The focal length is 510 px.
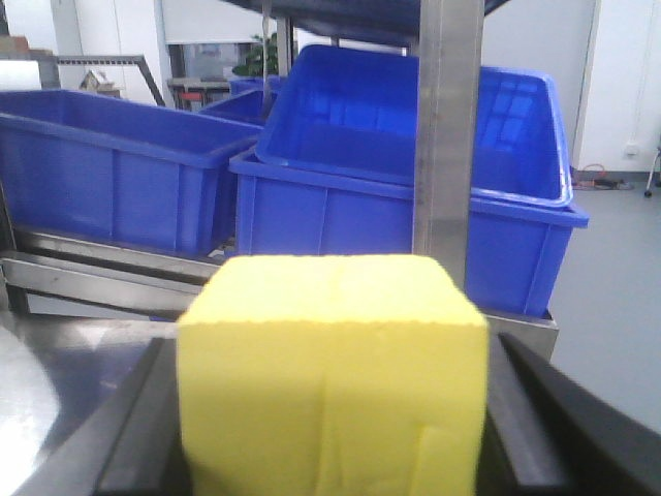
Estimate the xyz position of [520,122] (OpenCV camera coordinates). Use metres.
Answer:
(0.323, -0.186, 0.866)

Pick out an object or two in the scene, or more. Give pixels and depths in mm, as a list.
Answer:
- yellow foam block (332,403): 79 mm
- shelf post (449,124): 533 mm

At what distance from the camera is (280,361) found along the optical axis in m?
0.077

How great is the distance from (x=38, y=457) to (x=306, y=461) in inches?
17.73

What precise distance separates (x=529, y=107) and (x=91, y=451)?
88.5 cm

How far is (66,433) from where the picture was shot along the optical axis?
0.456m

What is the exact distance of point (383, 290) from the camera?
88 mm

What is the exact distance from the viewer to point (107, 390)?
0.517 m

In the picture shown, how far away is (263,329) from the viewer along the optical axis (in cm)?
7.6

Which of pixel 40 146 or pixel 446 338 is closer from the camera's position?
pixel 446 338

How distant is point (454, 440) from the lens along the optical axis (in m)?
0.081

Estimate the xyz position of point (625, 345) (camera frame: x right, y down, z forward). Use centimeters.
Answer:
(108.1, 41.6, 186.9)

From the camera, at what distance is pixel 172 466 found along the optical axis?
0.077 metres

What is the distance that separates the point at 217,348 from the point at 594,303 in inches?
95.52

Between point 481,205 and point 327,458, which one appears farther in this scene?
point 481,205

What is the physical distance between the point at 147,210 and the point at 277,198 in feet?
0.619

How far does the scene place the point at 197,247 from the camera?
2.364 ft
